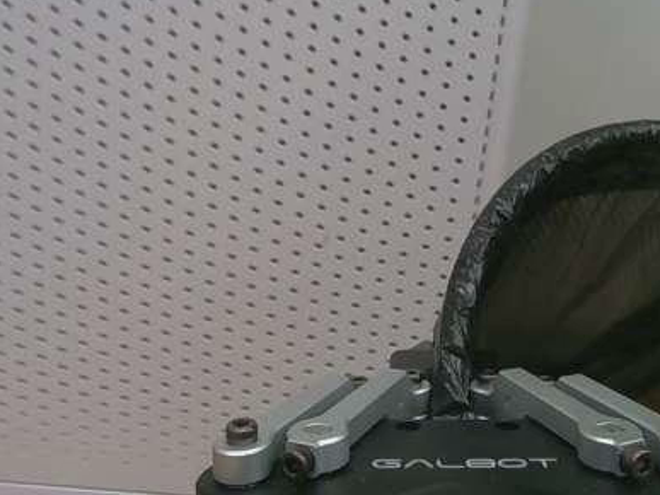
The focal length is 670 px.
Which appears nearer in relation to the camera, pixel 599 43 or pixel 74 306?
pixel 74 306

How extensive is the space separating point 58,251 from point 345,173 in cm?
25.5

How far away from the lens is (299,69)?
20.79 inches

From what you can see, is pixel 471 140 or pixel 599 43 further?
pixel 599 43

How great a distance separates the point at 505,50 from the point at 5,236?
17.47 inches

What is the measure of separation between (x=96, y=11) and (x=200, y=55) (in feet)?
0.279

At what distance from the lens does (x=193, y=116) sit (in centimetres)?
55.0

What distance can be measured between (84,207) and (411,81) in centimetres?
29.1

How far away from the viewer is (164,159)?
564 millimetres

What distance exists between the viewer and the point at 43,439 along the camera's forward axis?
0.664m

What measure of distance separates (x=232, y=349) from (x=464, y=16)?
1.132ft

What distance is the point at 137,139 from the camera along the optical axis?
0.561 metres

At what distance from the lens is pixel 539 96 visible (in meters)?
1.020

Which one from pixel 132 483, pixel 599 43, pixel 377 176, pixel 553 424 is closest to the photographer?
pixel 553 424

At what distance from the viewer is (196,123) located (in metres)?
0.551

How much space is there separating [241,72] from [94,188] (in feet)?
0.520

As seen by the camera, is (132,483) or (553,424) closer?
(553,424)

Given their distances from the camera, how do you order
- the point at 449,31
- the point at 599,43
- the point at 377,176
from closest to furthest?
the point at 449,31 < the point at 377,176 < the point at 599,43

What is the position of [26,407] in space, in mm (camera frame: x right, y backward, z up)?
(-274, -654, -144)

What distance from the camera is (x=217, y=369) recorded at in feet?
2.038

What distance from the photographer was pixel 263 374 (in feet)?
2.026

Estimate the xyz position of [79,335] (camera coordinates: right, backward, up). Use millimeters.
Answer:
(-218, -625, -76)

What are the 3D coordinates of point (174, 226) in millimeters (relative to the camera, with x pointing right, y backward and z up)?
(-128, -582, 18)
